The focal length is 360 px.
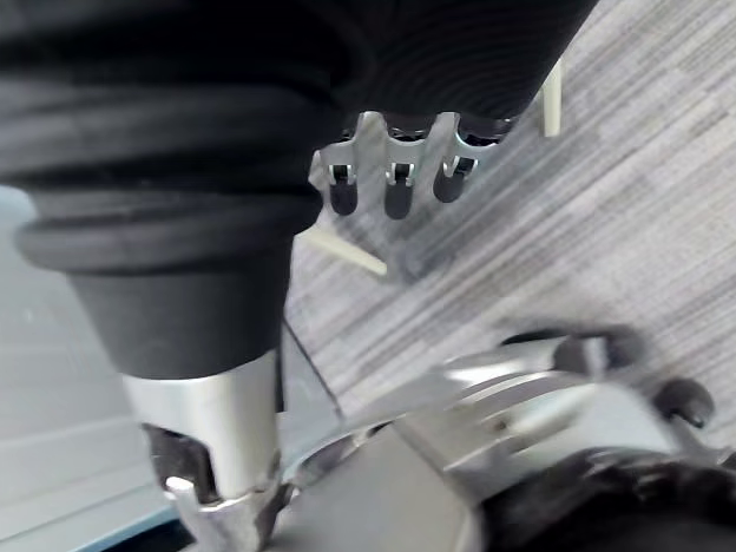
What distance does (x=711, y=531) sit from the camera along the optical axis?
0.11 metres

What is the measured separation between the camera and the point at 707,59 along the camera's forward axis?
486mm

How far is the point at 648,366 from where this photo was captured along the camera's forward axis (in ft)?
1.58

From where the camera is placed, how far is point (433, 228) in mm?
623

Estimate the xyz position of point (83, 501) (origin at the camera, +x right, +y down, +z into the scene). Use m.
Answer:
(-0.227, 0.180, 0.268)

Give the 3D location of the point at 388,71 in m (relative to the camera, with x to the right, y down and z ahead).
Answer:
(0.004, -0.037, 0.067)

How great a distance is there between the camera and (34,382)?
12.05 inches

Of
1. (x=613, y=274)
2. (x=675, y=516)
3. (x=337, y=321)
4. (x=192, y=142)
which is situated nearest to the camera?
(x=192, y=142)

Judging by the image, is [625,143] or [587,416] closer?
[587,416]

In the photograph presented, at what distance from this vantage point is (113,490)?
0.954 ft

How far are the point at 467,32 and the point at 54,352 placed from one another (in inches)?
17.48

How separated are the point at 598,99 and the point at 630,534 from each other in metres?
0.60

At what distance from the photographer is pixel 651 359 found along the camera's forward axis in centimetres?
48.2

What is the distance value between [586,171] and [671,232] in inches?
5.40

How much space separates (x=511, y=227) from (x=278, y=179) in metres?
0.57

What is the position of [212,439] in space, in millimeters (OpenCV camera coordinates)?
(-29, 30, 64)

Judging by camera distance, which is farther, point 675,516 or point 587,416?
point 587,416

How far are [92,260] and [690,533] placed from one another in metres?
0.17

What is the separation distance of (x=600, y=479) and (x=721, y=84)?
1.996 ft

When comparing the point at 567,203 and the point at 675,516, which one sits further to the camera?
the point at 567,203

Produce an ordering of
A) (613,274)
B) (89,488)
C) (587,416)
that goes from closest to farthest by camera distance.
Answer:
(587,416) → (89,488) → (613,274)

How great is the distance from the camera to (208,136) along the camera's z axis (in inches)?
1.69

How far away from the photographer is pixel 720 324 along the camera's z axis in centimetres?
45.6
